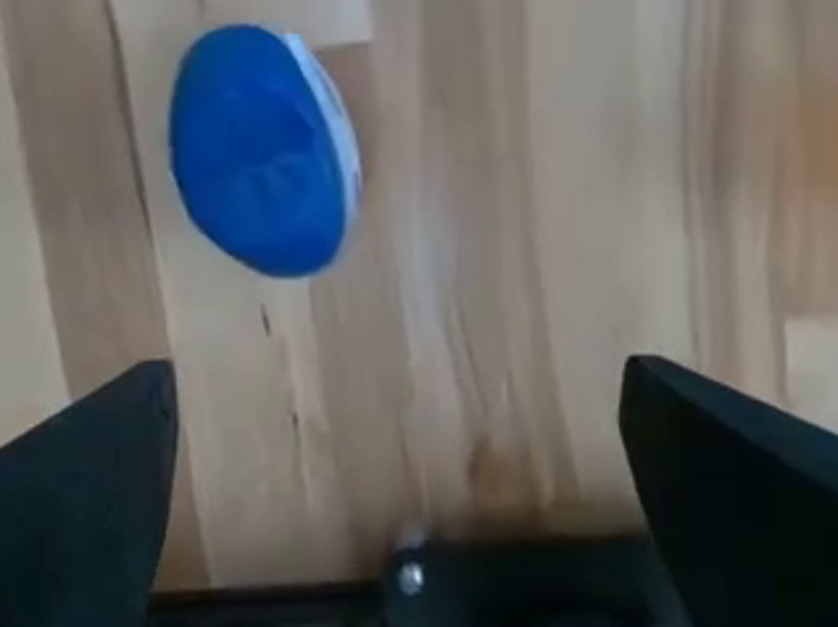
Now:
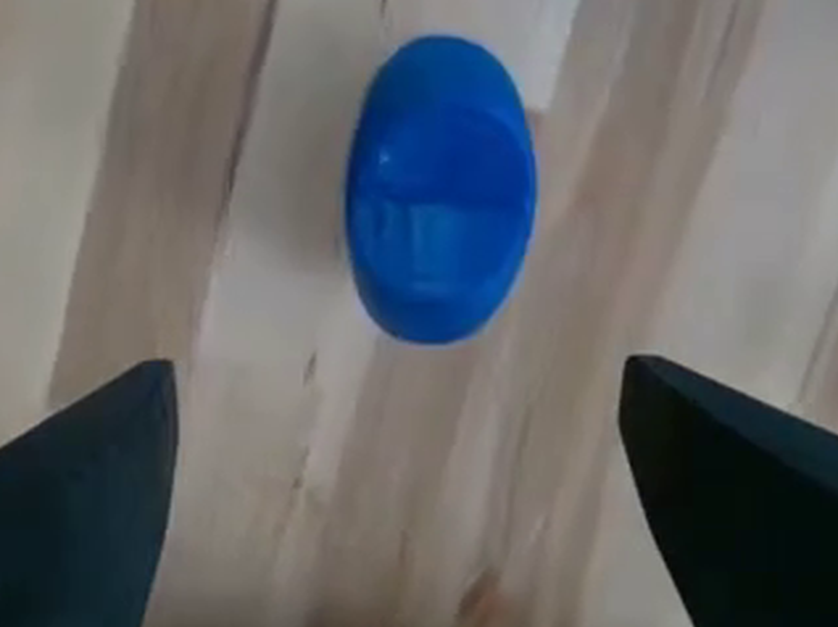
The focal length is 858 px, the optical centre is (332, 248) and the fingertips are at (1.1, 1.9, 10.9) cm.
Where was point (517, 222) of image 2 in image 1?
[320, 156]
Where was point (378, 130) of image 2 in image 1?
[187, 128]
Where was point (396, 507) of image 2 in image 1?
[382, 409]
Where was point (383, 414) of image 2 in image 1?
[340, 335]
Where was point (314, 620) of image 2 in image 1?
[356, 527]
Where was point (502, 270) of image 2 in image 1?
[322, 194]
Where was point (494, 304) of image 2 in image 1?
[332, 221]
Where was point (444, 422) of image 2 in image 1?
[392, 324]
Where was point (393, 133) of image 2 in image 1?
[193, 126]
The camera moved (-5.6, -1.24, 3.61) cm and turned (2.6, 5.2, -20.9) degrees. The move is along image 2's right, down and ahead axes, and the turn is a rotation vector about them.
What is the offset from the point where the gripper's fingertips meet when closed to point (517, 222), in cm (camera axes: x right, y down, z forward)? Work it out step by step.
In image 1: (320, 156)
Lens distortion: small
Corrected for the turn = (320, 156) rotated by (-2.6, -5.2, 20.9) degrees = (270, 182)
Shift in x = 270 − 517 = -247 px
Pixels from centre = 270 − 332 = -62 px
Depth = (focal length × move right − pixels from centre × move ahead) / shift = (858 × (-5.6) − (-62) × 3.61) / (-247) = (-4804.8 − (-223.82)) / (-247) = -4580.98 / (-247) = 18.5 cm
Right of the camera = (x − centre x) × depth / focal length = (517 − 332) × 18.5 / 858 = 4.0 cm
Down from the camera = (y − centre y) × depth / focal length = (222 − 248) × 18.5 / 858 = -0.6 cm
From the fingertips = (right, down, depth) − fingertips = (4.0, -0.6, 18.5) − (1.1, 1.9, 10.9) = (2.9, -2.5, 7.6) cm
Between the fingers? no
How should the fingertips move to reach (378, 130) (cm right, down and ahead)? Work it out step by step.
In image 1: (187, 128)
Lens distortion: small
Corrected for the turn = (187, 128) rotated by (-2.6, -5.2, 20.9) degrees = (155, 107)
Shift in x = 155 − 378 = -223 px
Pixels from centre = 155 − 332 = -177 px
Depth = (focal length × move right − pixels from centre × move ahead) / shift = (858 × (-5.6) − (-177) × 3.61) / (-223) = (-4804.8 − (-638.97)) / (-223) = -4165.83 / (-223) = 18.7 cm
Right of the camera = (x − centre x) × depth / focal length = (378 − 332) × 18.7 / 858 = 1.0 cm
Down from the camera = (y − centre y) × depth / focal length = (130 − 248) × 18.7 / 858 = -2.6 cm
From the fingertips = (right, down, depth) − fingertips = (1.0, -2.6, 18.7) − (1.1, 1.9, 10.9) = (-0.1, -4.5, 7.8) cm
Between the fingers? no
